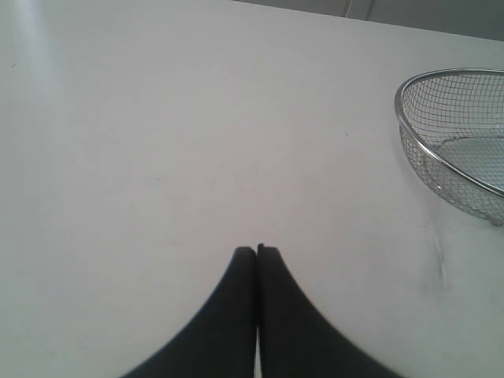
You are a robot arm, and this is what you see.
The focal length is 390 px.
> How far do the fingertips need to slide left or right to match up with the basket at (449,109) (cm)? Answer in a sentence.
To be in line with the basket at (449,109), the fingertips should slide 23.0 cm to the right.
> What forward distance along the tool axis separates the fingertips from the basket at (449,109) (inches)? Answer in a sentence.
Measured along the approach axis, the fingertips are short of the basket at (449,109) by 13.9 in.
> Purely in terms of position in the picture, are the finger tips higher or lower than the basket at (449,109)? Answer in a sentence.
In the picture, the finger tips appear lower than the basket at (449,109).
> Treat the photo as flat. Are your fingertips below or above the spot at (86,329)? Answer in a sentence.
In the photo, the fingertips are above the spot at (86,329).
